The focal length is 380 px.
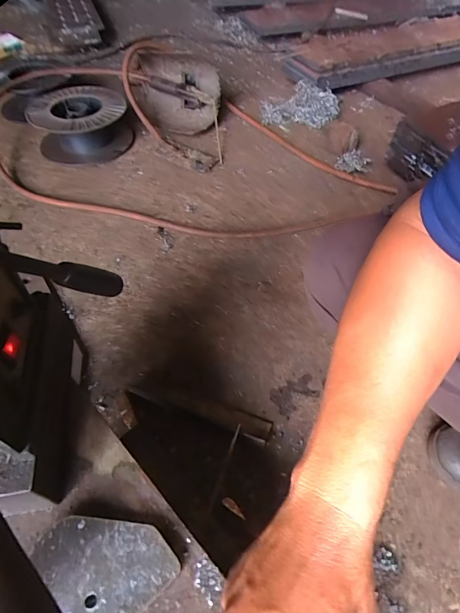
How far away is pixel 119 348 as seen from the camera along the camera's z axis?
0.688 metres

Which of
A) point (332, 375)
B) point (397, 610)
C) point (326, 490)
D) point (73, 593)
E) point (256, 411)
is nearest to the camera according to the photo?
point (326, 490)

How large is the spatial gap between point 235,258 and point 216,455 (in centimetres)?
42.3

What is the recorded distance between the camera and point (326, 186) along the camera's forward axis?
0.985 meters

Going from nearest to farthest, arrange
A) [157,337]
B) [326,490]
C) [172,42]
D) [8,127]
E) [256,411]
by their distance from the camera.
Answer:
1. [326,490]
2. [256,411]
3. [157,337]
4. [8,127]
5. [172,42]

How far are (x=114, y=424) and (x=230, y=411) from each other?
190mm

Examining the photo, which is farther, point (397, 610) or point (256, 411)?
point (256, 411)

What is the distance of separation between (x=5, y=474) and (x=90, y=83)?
1.138 metres

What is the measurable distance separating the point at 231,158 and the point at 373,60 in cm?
58.4

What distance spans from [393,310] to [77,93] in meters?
1.118

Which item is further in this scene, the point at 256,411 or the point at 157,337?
the point at 157,337

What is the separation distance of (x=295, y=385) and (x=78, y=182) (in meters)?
0.747

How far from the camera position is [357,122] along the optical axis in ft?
3.618

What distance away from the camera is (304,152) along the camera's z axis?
1062 millimetres

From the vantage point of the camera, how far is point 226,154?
106.0 cm

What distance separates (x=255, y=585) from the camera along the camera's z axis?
0.699 feet

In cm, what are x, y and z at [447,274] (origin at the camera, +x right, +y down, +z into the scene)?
(15.1, -2.2, 26.1)

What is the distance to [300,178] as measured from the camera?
0.999 m

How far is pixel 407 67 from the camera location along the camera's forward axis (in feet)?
4.023

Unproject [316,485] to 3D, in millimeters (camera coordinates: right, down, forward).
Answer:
(54, 111, 234)

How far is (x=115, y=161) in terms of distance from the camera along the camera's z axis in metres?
1.042

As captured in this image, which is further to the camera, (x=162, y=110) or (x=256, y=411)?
(x=162, y=110)

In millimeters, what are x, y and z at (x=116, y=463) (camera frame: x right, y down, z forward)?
(-116, 161, 387)
